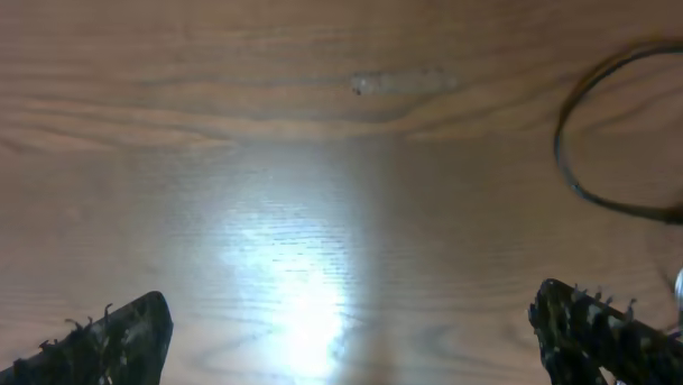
**How far back from the lens is the surface at column 194, row 177 (centimeters)?**
roughly 31 cm

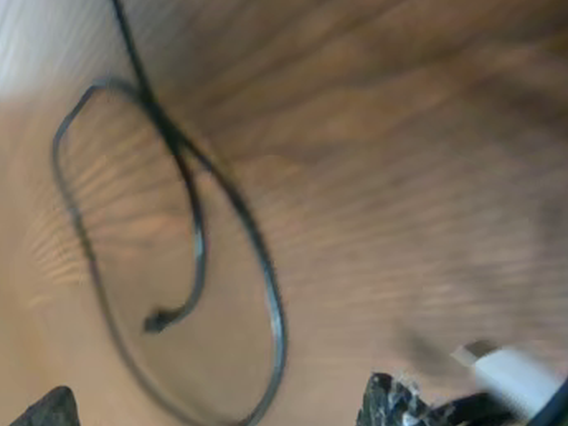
**How far back from the lens is the surface at column 418, row 118 (centimeters)?**
roughly 16 cm

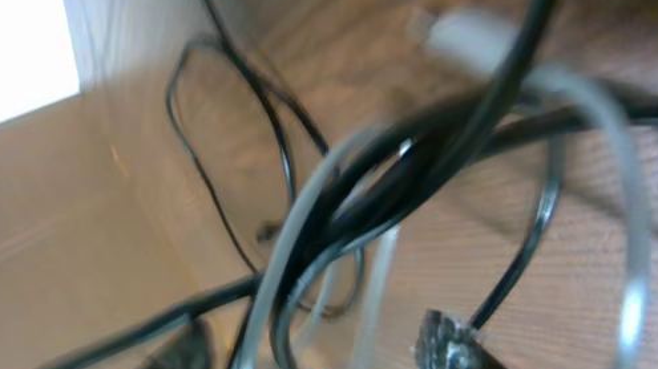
**How far back from the lens is the surface at column 209, row 189 (centimeters)?**
roughly 45 cm

